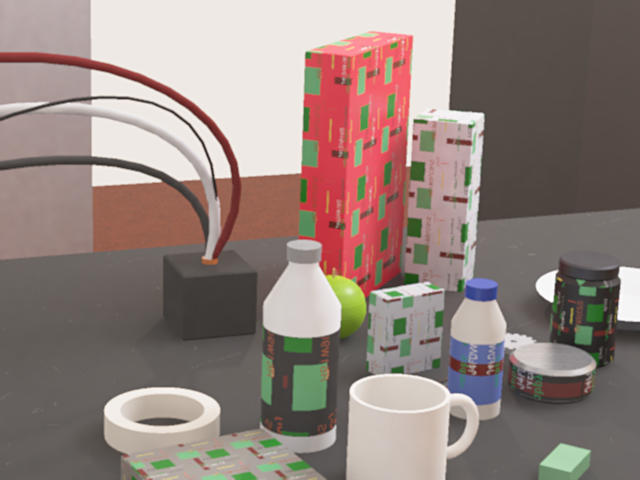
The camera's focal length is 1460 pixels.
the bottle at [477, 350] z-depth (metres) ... 1.4
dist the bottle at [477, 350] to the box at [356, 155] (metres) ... 0.3
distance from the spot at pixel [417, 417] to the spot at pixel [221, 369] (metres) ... 0.3
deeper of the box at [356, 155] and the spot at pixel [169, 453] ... box at [356, 155]
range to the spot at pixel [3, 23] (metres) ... 3.8
